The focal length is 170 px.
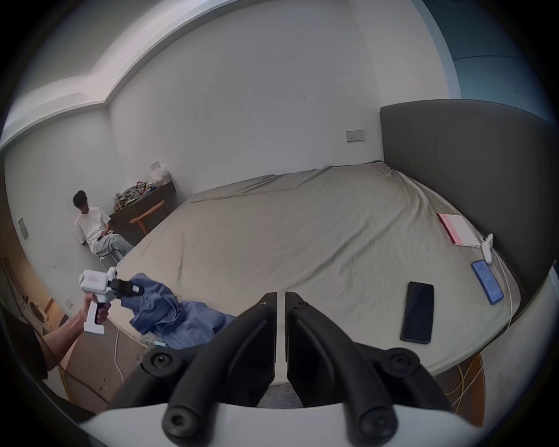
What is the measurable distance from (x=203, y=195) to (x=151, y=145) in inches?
40.10

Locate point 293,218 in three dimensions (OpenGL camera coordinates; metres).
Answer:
(0.062, 0.027, -0.754)

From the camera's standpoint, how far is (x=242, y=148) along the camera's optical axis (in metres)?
1.409

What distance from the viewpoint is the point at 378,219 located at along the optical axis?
1.946 ft

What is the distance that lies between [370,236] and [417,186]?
0.591 metres

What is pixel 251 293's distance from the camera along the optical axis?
0.441 meters

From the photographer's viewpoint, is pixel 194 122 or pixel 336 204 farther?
pixel 194 122

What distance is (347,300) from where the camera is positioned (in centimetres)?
35.6

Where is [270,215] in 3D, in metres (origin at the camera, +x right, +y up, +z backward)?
(-0.048, 0.045, -0.831)

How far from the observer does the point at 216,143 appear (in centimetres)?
140.4

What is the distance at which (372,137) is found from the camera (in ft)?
3.892

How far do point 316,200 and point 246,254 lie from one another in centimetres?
47.5

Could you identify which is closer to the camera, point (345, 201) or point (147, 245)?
point (345, 201)

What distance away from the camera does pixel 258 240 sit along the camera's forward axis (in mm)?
662

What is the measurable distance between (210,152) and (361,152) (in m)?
1.438

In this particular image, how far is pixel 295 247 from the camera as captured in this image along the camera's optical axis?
57.5 centimetres

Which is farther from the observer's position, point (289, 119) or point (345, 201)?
point (289, 119)
